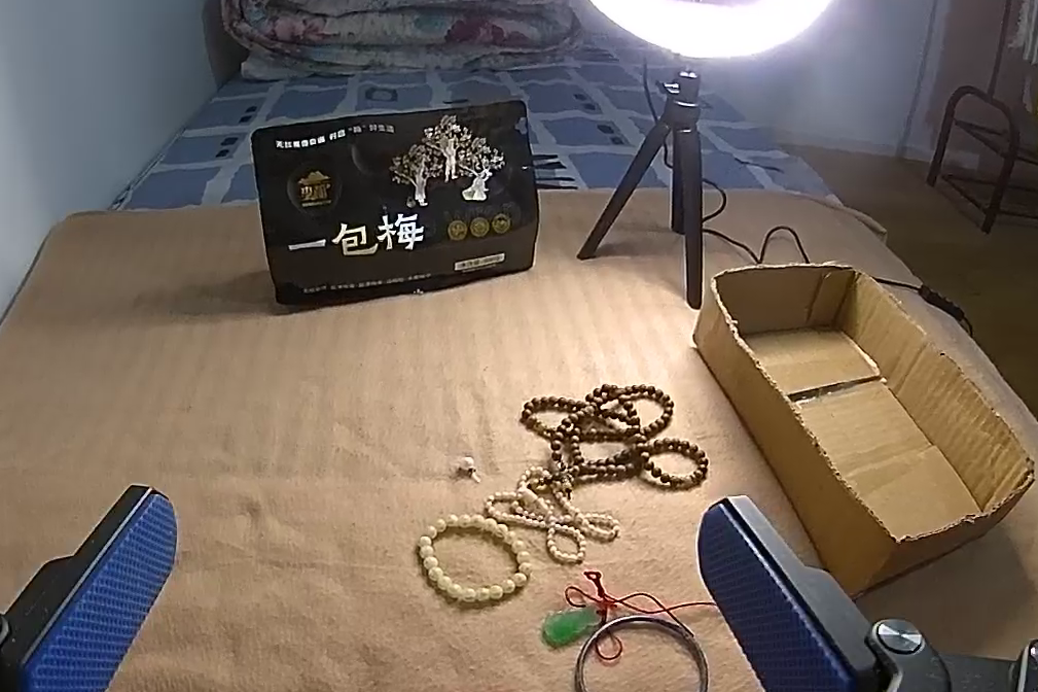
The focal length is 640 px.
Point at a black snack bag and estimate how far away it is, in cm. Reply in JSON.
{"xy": [373, 203], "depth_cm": 51.0}
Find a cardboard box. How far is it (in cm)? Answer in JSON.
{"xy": [888, 449], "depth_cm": 36.5}
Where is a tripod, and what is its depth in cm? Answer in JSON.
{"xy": [682, 105], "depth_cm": 49.2}
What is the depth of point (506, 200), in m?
0.536
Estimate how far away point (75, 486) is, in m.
0.368
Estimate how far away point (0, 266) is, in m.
0.529
